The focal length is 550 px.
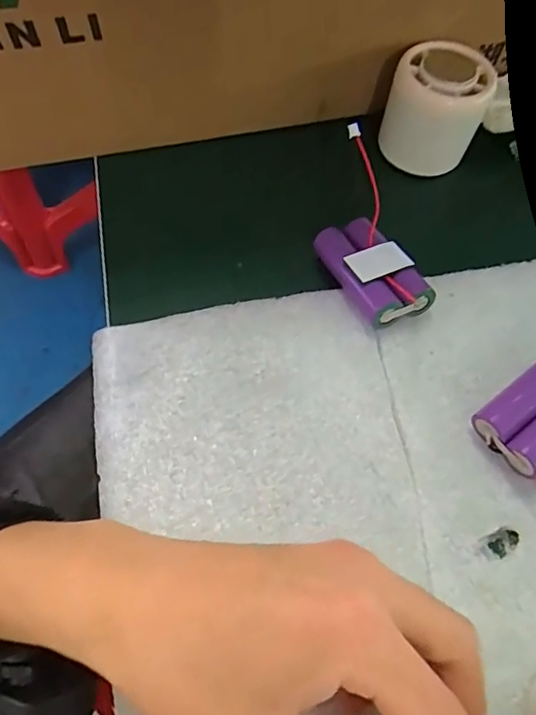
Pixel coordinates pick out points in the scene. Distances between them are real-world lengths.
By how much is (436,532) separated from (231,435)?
0.325 ft

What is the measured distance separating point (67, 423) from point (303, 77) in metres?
0.337

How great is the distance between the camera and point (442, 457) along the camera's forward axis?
0.249 m

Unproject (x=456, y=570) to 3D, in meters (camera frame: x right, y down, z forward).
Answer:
(0.079, 0.089, 0.230)

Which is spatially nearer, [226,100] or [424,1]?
[424,1]

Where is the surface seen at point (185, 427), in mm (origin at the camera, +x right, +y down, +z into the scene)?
(-39, 33, 256)

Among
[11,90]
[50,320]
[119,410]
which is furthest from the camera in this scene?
[50,320]

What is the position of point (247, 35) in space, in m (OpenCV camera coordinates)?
(-0.011, -0.175, 0.298)

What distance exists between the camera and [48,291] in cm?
114.9

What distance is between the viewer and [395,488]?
0.796 ft

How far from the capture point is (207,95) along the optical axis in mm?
326

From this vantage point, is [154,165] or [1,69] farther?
[154,165]

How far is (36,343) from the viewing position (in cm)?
106.5

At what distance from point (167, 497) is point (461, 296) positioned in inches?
7.17

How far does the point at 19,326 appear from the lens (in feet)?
3.578

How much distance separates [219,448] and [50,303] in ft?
3.217

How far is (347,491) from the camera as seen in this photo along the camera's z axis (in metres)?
0.242

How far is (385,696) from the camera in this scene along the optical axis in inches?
5.90

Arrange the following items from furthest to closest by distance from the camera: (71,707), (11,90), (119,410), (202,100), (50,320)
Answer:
(50,320) → (202,100) → (11,90) → (119,410) → (71,707)

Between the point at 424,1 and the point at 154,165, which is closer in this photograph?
the point at 424,1

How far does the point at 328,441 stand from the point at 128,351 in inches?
4.37

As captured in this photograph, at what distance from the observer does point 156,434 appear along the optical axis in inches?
10.02

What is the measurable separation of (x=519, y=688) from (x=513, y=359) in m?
0.142
